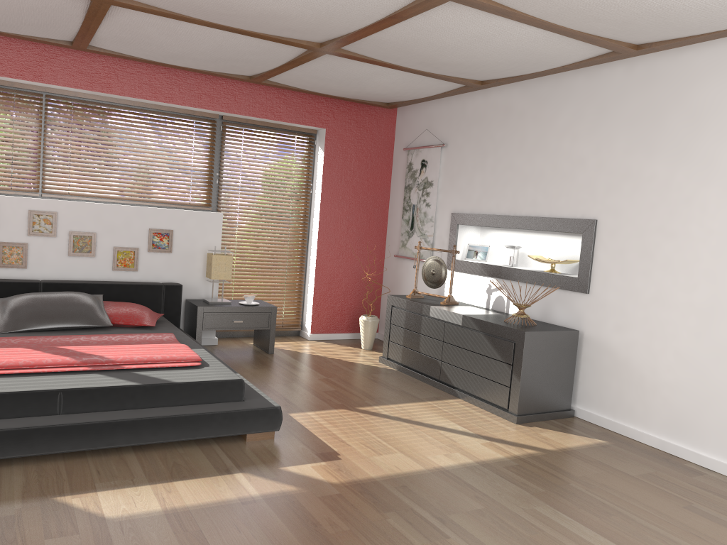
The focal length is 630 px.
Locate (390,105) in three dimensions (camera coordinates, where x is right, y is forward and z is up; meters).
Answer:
(0.26, 6.09, 1.62)

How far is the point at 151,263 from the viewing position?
5.39 meters

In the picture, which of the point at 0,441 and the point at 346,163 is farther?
the point at 346,163

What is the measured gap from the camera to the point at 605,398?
13.7 feet

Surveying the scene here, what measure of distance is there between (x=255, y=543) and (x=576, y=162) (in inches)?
132

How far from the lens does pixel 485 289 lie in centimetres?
525

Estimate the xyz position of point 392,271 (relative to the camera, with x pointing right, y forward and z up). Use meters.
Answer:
(0.30, 6.51, 0.01)

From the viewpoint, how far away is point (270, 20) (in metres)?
3.60

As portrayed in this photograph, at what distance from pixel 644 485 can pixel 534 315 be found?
5.65 feet

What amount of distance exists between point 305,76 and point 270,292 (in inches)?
86.3

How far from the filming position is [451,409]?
4.32 m

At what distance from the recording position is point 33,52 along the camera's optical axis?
4876mm

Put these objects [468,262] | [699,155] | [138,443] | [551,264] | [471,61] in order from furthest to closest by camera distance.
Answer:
[468,262] > [551,264] > [471,61] > [699,155] > [138,443]

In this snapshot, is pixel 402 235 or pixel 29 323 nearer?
pixel 29 323

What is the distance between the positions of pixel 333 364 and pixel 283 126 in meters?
2.38

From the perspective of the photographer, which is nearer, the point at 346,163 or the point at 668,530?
the point at 668,530

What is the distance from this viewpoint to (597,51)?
3.86 m

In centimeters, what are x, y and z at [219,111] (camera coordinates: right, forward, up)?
(-129, 563, 145)

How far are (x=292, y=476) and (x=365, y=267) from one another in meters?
3.73

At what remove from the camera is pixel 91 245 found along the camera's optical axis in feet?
16.9

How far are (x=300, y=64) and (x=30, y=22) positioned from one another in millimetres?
1805

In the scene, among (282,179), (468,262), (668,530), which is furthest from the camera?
(282,179)

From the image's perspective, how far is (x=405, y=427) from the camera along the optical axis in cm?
384
